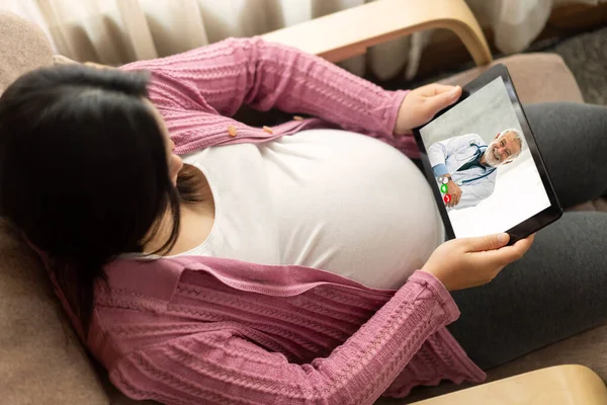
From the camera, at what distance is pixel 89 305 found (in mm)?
670

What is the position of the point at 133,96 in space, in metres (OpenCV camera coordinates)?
(-0.17, -0.10, 0.56)

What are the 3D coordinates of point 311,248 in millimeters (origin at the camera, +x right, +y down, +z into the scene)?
(11, 65, 820)

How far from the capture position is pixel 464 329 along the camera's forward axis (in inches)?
34.1

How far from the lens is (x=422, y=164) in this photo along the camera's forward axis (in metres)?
1.01

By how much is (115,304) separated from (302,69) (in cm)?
51

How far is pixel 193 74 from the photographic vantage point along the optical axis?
90cm

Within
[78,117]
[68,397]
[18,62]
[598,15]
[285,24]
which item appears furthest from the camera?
[598,15]

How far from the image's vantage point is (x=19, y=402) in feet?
1.96

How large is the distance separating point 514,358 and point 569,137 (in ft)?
1.22

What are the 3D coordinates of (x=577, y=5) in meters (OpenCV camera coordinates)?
(0.71, -0.51, 1.51)

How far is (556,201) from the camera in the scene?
2.44 feet

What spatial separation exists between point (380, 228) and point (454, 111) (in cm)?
22

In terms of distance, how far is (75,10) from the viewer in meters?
1.07

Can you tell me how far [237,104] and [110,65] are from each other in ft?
1.13

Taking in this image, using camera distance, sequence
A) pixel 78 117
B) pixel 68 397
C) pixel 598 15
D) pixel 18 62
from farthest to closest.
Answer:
pixel 598 15, pixel 18 62, pixel 68 397, pixel 78 117

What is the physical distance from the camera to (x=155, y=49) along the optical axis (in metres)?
1.18

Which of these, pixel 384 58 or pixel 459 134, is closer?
pixel 459 134

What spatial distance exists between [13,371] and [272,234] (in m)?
0.35

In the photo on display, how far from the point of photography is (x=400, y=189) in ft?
2.89

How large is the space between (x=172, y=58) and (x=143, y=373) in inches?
19.3

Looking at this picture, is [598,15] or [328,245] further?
[598,15]

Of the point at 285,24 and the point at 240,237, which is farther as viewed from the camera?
the point at 285,24
